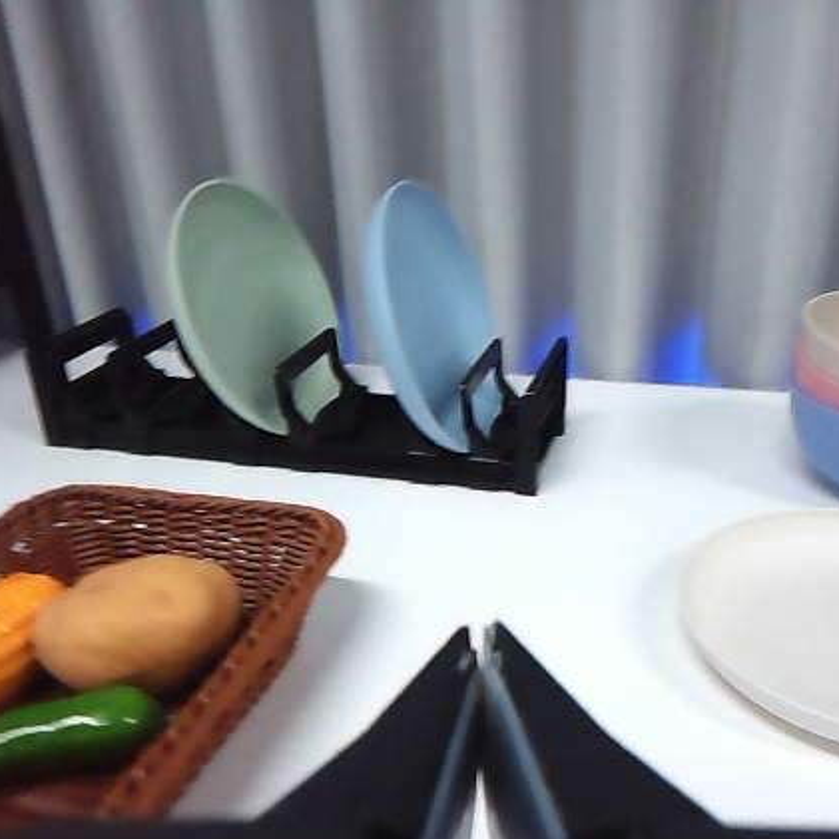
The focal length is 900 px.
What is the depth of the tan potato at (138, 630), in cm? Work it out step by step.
Actual size ≈ 5.8 cm
Endpoints: (138, 559), (138, 686)
Size in the image = 686 − 559 = 127 px
Distance = focal length × actual size ÷ size in the image = 900 × 5.8 ÷ 127 = 41.1 cm
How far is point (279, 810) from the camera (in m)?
0.08
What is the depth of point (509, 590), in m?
0.53
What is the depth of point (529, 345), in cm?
82.3
